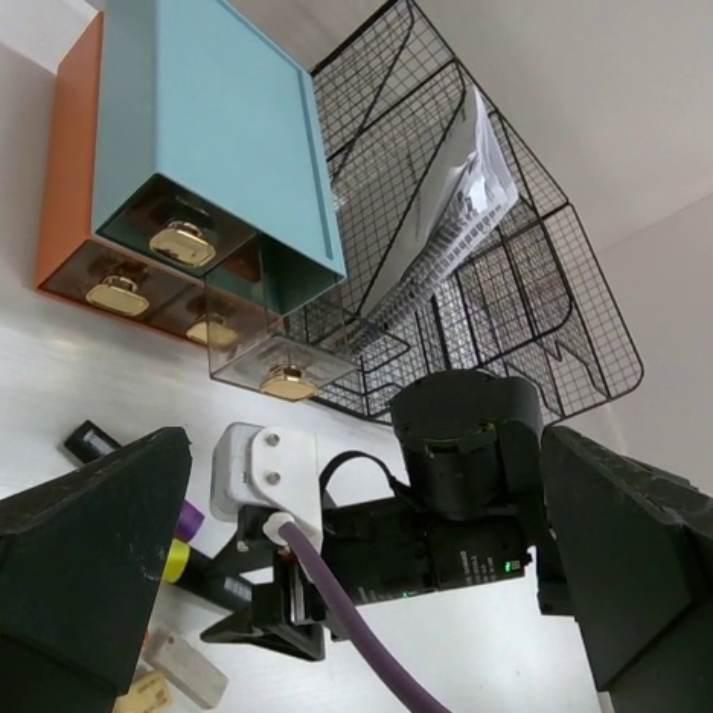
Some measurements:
What distance along the pointing axis separates the jaws from the teal box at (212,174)?
9.7 inches

Is the teal box left or right of the gripper, and by how much?
3.9 inches to the left

